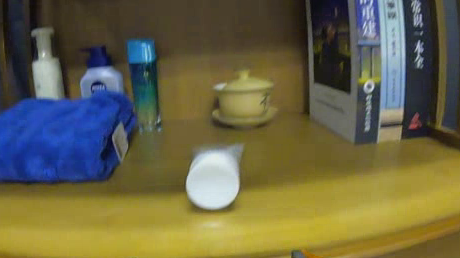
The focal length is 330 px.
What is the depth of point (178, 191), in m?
0.291
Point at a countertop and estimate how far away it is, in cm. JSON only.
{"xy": [363, 200], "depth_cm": 24.4}
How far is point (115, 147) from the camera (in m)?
0.359
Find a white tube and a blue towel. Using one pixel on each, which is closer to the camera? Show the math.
White tube: at (214, 177), depth ≈ 24.6 cm
Blue towel: at (48, 138), depth ≈ 30.7 cm
Depths: 24.6 < 30.7
Closer to the camera: white tube
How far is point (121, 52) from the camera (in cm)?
52.0
